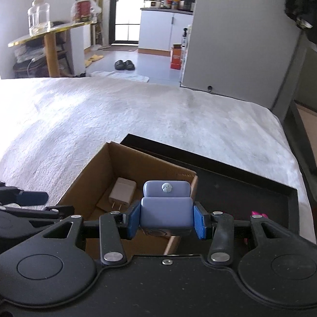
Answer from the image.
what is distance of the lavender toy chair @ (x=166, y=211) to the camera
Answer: approximately 4.9 inches
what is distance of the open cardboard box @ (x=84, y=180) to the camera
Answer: approximately 9.7 inches
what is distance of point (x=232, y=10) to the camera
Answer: approximately 37.9 inches
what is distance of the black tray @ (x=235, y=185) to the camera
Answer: approximately 14.2 inches
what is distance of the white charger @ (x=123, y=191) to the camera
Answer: approximately 11.9 inches
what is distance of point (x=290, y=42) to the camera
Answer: approximately 38.4 inches
